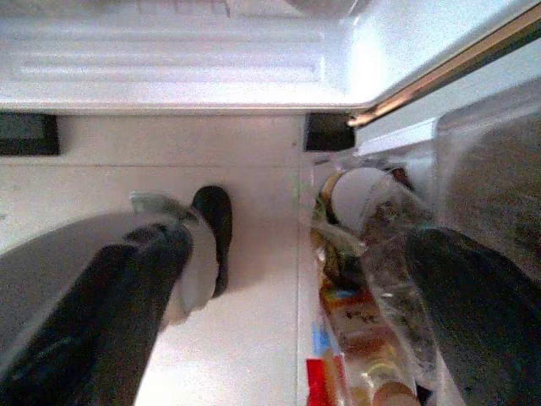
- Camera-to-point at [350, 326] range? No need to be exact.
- roughly 14 in
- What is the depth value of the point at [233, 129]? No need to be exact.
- roughly 24 in
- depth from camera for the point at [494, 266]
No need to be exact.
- roughly 3 in
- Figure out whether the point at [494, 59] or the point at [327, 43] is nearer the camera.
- the point at [494, 59]
